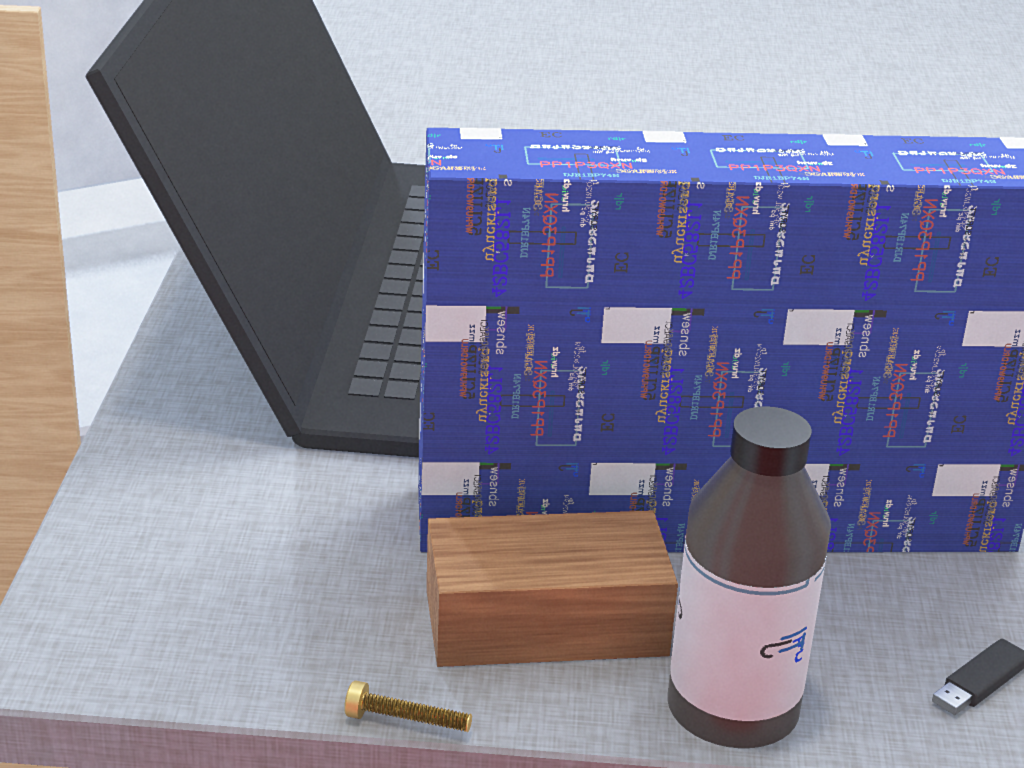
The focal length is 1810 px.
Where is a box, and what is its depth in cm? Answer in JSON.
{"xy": [719, 312], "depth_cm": 79.4}
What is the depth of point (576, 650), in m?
0.785
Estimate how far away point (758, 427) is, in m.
0.697
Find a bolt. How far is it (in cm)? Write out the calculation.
Location: (401, 709)
Edge pixels: (346, 697), (471, 722)
Apparent span = √((471 − 346)² + (722 − 697)²) = 127 px
Physical span ≈ 5.2 cm
Distance = focal length × physical span / apparent span = 1810 × 5.2 / 127 = 74.1 cm
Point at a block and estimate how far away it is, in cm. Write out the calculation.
Location: (549, 588)
Edge pixels: (549, 514), (554, 661)
Apparent span = √((554 − 549)² + (661 − 514)²) = 147 px
Physical span ≈ 6.6 cm
Distance = focal length × physical span / apparent span = 1810 × 6.6 / 147 = 81.3 cm
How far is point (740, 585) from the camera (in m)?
0.704
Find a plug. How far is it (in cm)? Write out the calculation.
Location: (980, 676)
Edge pixels: (967, 662), (991, 693)
Apparent span = √((991 − 967)² + (693 − 662)²) = 39 px
Physical span ≈ 1.7 cm
Distance = focal length × physical span / apparent span = 1810 × 1.7 / 39 = 78.9 cm
